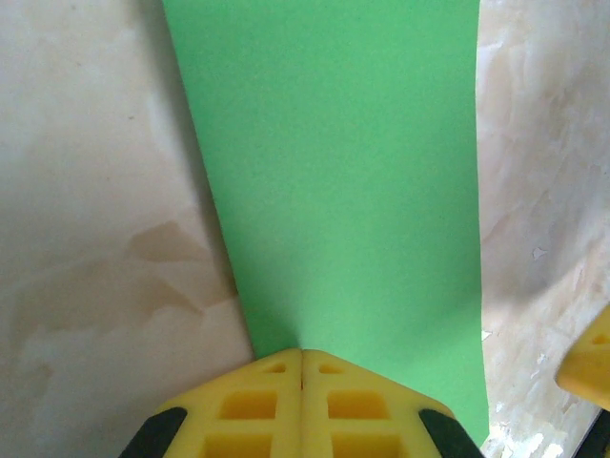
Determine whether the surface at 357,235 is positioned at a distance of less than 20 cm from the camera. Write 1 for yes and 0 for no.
1
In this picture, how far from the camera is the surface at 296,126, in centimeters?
8.1
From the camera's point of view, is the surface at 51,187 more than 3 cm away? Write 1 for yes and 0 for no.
1
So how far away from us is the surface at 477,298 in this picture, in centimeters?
14.7
